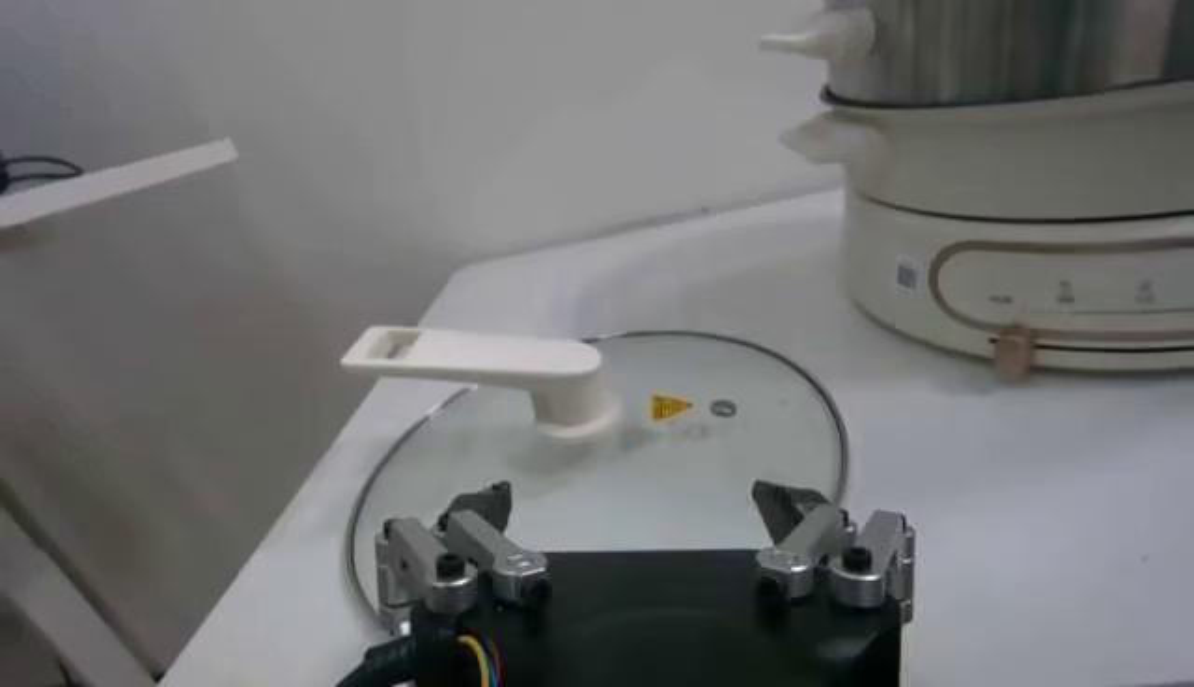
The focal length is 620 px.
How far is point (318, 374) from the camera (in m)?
0.876
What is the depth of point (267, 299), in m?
0.826
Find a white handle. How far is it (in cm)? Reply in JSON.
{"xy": [549, 368], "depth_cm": 33.1}
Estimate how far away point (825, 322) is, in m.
0.448
